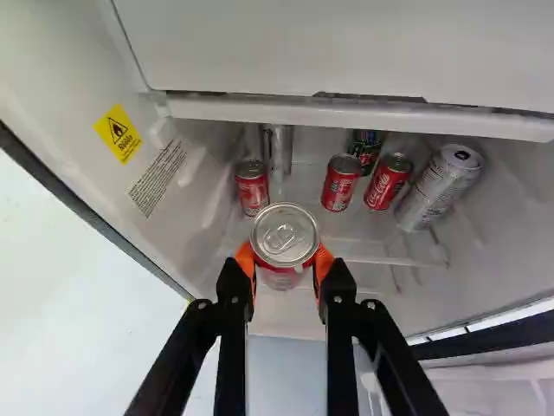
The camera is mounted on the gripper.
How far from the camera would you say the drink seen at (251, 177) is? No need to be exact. Approximately 14 inches
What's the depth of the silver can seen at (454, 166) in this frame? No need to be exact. Approximately 11 inches
